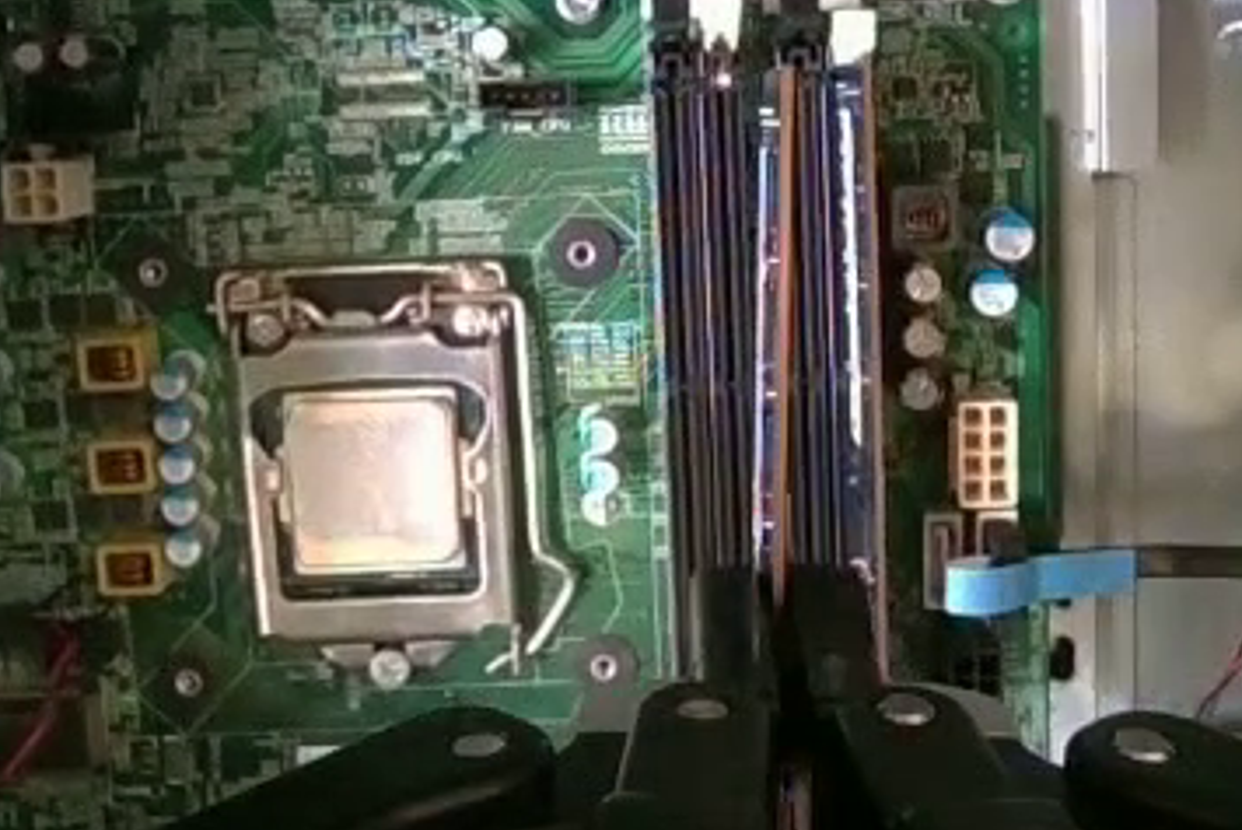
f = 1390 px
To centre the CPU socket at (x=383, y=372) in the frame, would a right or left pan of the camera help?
left
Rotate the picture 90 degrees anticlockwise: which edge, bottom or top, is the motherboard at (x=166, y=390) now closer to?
bottom
